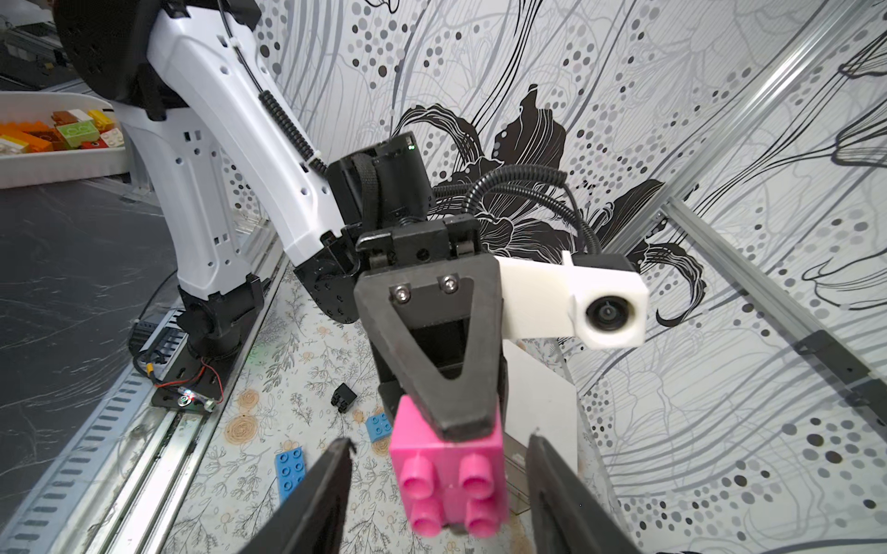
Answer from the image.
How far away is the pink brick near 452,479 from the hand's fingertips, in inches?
0.4 inches from the fingertips.
